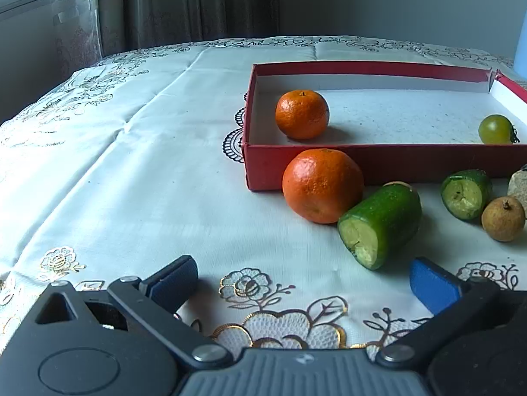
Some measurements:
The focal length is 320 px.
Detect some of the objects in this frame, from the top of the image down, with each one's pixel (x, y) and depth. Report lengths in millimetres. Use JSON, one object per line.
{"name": "green cherry tomato", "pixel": [495, 129], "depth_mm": 247}
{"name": "green cucumber piece", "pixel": [465, 194], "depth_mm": 181}
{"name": "green cucumber piece", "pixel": [384, 221], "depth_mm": 147}

